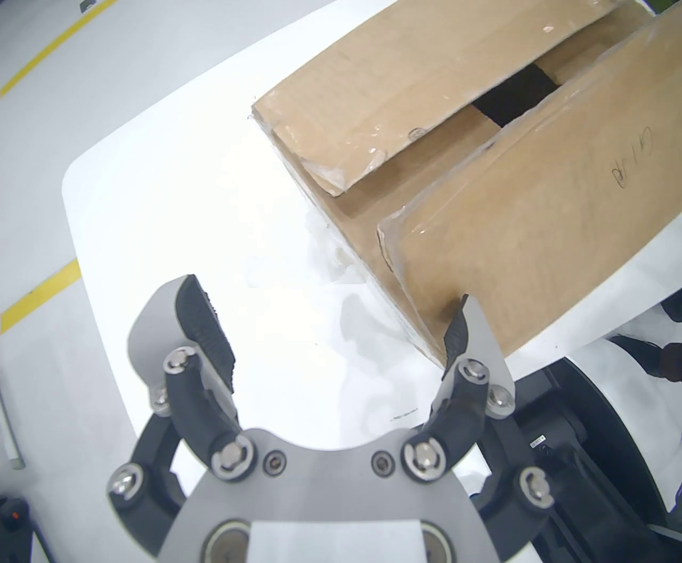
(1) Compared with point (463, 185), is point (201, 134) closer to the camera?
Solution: no
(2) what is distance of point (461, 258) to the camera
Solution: roughly 12.1 centimetres
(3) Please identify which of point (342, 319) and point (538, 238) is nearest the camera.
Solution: point (538, 238)
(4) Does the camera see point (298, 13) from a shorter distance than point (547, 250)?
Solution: no
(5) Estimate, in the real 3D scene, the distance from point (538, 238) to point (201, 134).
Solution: roughly 43.7 centimetres
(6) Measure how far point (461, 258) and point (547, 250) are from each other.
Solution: roughly 5.7 centimetres
